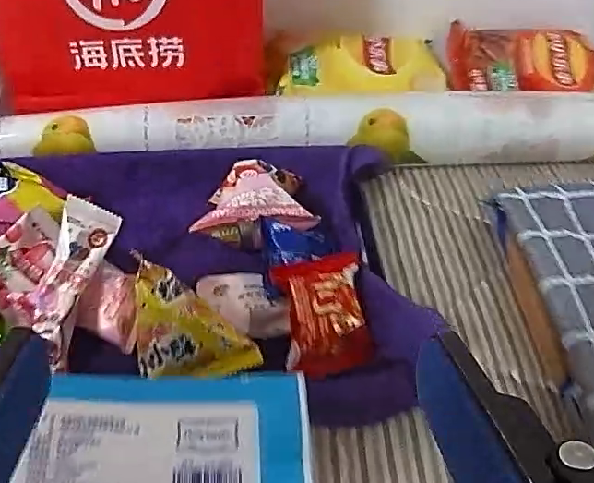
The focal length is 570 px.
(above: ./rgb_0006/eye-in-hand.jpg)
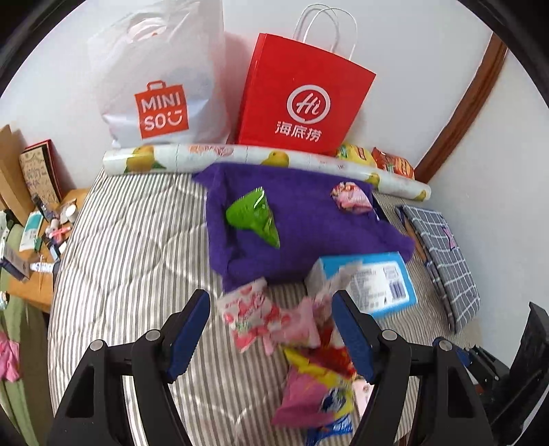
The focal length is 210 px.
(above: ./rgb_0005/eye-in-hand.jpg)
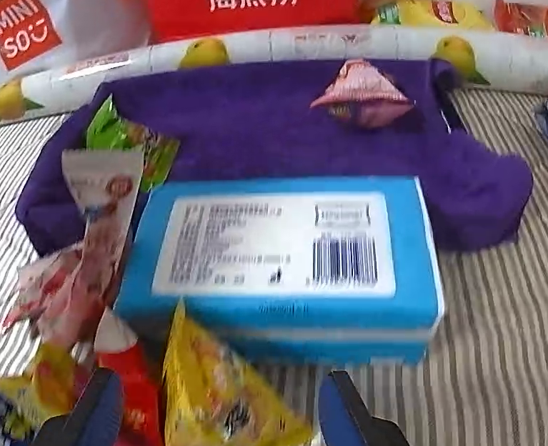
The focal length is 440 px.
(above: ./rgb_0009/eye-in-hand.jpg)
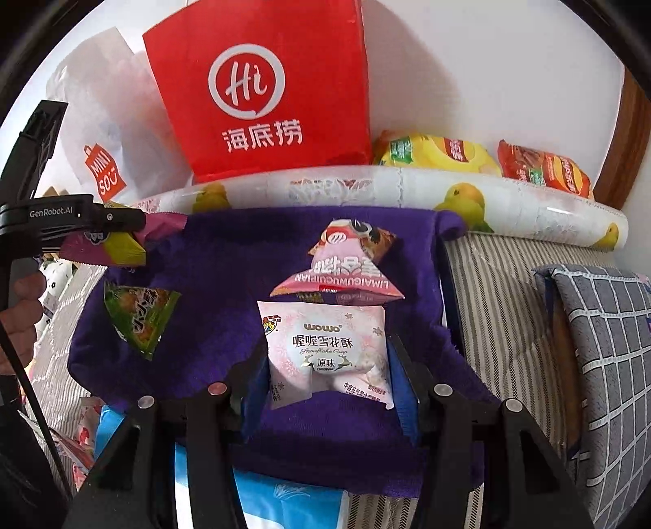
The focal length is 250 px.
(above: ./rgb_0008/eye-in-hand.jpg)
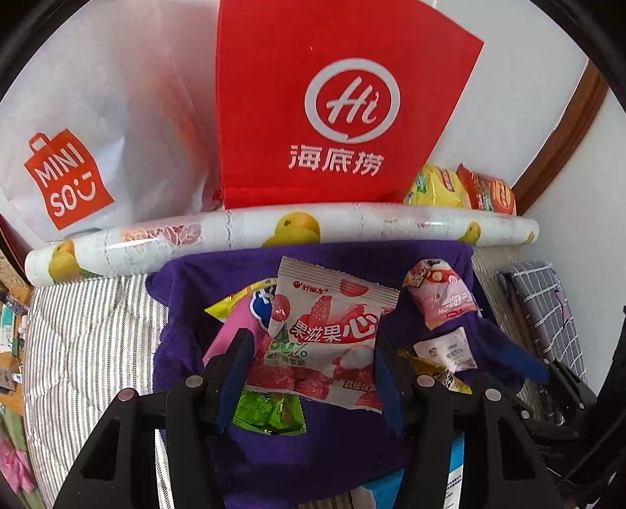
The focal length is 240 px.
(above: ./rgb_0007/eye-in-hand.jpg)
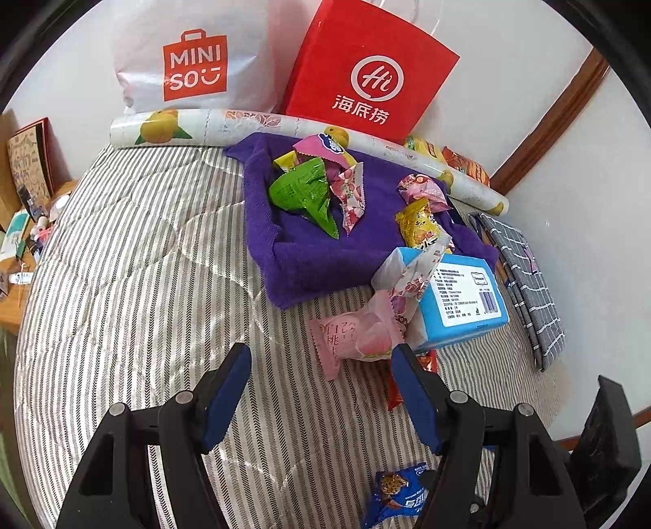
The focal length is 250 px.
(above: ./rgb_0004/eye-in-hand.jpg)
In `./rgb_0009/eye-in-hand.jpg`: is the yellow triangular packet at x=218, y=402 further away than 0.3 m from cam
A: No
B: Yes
A: No
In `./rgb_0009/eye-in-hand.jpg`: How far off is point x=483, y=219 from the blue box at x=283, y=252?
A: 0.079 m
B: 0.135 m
B: 0.135 m
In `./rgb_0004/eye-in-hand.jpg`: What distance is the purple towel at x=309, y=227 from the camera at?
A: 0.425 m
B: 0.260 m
B: 0.260 m
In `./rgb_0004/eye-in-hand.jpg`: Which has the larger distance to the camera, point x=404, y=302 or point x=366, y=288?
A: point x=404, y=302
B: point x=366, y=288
B: point x=366, y=288
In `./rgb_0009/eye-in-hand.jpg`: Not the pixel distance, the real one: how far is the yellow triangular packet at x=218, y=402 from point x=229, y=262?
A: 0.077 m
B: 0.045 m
A: 0.077 m
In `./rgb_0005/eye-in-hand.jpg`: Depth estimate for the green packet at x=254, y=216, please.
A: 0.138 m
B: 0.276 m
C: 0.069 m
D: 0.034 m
B: 0.276 m
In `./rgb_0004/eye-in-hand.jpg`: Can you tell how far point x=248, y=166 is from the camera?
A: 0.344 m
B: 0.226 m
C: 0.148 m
B: 0.226 m
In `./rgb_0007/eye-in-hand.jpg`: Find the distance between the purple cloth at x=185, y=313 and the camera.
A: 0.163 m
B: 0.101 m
A: 0.163 m
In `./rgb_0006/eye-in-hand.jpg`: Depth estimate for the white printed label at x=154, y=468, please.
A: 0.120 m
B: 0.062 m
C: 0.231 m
C: 0.231 m
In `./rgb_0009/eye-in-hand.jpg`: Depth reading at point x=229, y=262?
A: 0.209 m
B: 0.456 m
A: 0.209 m
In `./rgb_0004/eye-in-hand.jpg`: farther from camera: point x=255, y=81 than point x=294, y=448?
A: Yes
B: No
A: Yes
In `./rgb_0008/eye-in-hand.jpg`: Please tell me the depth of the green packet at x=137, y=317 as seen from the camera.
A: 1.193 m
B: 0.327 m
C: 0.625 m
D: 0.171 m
D: 0.171 m
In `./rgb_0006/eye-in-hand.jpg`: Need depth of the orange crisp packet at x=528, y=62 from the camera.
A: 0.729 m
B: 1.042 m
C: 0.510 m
C: 0.510 m
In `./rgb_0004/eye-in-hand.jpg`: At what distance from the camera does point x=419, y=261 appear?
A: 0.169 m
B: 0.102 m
A: 0.169 m
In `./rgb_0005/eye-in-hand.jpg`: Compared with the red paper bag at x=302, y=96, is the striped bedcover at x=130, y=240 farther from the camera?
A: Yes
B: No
B: No
